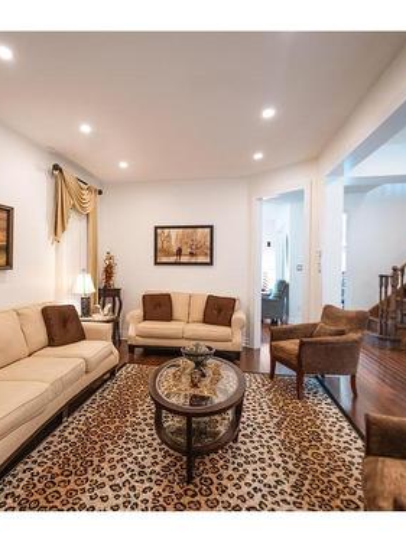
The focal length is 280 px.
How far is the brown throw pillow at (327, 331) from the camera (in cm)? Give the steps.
Edge pixels: (313, 331), (345, 330)
Real size ≈ 34.6 cm
Size in pixels = √((345 - 313)² + (331 - 330)²) = 32 px
Depth = focal length · real size / size in pixels = 280 · 34.6 / 32 = 302.8 cm
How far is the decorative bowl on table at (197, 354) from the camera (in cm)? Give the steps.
Edge pixels: (181, 348), (206, 364)
Real size ≈ 24.8 cm
Size in pixels = √((206 - 181)² + (364 - 348)²) = 30 px
Depth = focal length · real size / size in pixels = 280 · 24.8 / 30 = 231.5 cm
